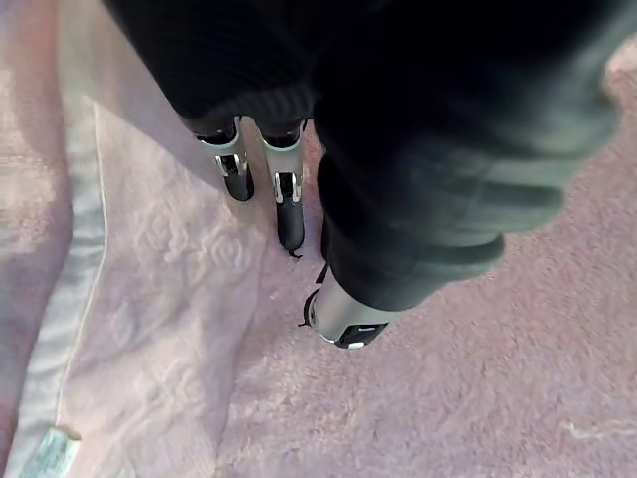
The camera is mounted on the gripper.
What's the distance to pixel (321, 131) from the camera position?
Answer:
roughly 6.9 centimeters
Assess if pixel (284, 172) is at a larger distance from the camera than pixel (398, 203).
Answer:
yes
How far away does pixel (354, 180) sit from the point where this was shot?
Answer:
roughly 6.6 centimeters
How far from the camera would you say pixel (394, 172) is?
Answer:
roughly 5.8 centimeters
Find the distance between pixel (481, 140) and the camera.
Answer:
roughly 5.0 centimeters
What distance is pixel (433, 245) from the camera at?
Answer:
roughly 6.5 centimeters
